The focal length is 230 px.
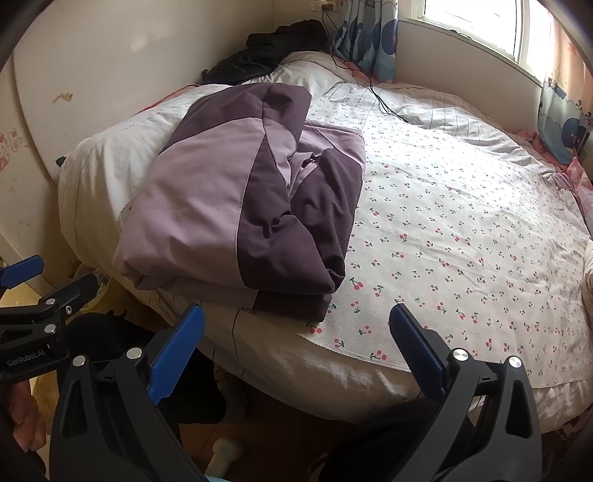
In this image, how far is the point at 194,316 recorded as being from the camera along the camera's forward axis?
0.099 meters

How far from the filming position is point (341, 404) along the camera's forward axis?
22.7 cm

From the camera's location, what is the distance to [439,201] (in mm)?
413

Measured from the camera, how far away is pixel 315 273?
0.199 meters

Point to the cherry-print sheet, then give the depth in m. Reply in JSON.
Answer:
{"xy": [463, 230], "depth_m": 0.359}

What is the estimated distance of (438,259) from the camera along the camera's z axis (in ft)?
1.041

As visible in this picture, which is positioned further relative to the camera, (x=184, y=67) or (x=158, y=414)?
(x=184, y=67)

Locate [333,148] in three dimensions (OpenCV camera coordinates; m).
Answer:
(0.056, -0.146, 0.336)

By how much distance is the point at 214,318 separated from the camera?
27.4 cm

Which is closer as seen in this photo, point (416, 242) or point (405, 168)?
point (416, 242)

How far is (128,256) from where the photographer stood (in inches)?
7.90

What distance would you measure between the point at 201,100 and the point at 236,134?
0.674 feet

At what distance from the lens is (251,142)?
24.1 centimetres

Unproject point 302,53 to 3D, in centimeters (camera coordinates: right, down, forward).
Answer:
(2.3, -83.4, 77.5)

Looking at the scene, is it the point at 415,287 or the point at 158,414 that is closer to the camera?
the point at 158,414

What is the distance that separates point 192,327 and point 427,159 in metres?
0.626

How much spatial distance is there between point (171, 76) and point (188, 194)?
0.781 m

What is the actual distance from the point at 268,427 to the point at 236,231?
1.993 ft
